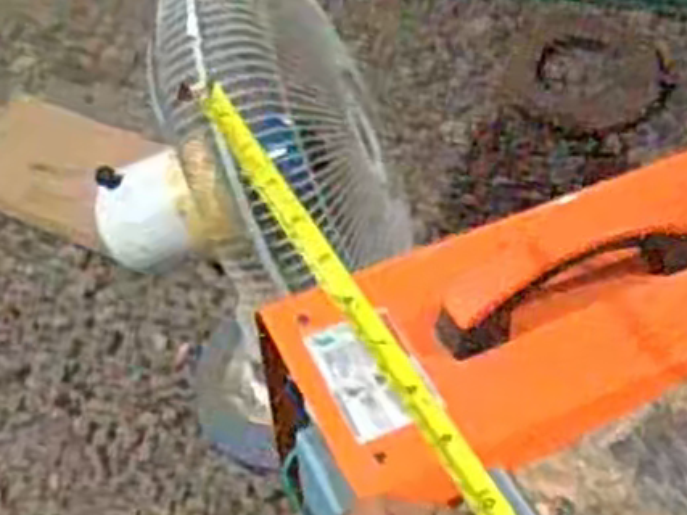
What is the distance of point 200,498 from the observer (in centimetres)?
132.0

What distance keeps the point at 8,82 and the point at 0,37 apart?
0.366 ft

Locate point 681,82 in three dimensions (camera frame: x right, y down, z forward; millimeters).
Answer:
(517, -268, 1726)

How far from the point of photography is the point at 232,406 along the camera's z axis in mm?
1376

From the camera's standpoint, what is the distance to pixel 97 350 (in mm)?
1445

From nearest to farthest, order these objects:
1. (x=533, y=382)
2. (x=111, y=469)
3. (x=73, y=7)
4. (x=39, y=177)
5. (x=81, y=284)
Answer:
(x=533, y=382) → (x=111, y=469) → (x=81, y=284) → (x=39, y=177) → (x=73, y=7)

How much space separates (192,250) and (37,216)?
61.9cm

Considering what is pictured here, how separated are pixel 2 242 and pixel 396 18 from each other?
685mm

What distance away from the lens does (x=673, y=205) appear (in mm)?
810

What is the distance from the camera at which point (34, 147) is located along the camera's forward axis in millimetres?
1649

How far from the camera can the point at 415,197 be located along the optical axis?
157.1cm

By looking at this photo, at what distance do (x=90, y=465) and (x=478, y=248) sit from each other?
2.443ft

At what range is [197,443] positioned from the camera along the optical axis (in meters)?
1.36

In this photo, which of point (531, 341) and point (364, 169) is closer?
point (531, 341)

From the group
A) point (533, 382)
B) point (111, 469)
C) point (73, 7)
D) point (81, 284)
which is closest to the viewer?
point (533, 382)

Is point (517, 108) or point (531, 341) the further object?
point (517, 108)

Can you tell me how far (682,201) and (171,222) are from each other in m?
0.51

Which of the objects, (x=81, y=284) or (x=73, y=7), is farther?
(x=73, y=7)

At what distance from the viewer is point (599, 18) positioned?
69.40 inches

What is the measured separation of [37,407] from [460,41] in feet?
2.63

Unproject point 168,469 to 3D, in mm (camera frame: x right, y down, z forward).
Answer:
(-201, 244, 1348)

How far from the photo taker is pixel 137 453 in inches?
53.75

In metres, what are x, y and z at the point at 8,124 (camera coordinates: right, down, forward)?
(-0.460, -0.183, 1.630)
